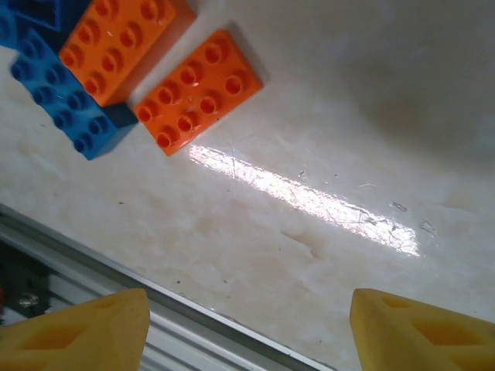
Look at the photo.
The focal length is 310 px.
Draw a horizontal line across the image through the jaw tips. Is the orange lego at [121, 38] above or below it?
above
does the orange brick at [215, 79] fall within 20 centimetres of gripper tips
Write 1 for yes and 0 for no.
1
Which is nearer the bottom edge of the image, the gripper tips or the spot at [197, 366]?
the spot at [197, 366]
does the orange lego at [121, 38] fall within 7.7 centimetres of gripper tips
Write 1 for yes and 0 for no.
0
